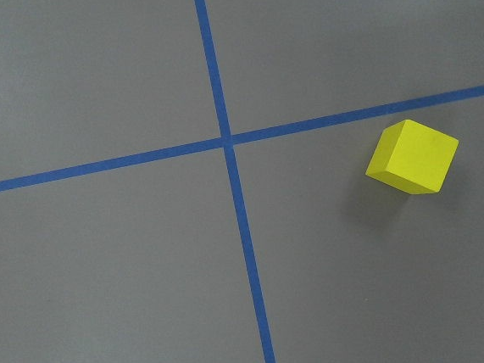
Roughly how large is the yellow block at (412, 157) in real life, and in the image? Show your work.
True size ≈ 6.4 cm
Endpoints: (378, 143), (446, 172)
Apparent size = sqrt((446 - 378)^2 + (172 - 143)^2) = 74 px
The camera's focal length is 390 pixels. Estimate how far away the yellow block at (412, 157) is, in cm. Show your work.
Distance from the camera = focal length * true size / apparent size = 390 * 6.4 / 74 = 33.7 cm
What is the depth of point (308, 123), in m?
0.392
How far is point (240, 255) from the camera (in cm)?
39.5
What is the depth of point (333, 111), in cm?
39.1
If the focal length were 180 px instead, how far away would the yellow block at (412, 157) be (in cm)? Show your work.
Distance from the camera = focal length * true size / apparent size = 180 * 6.4 / 74 = 15.6 cm
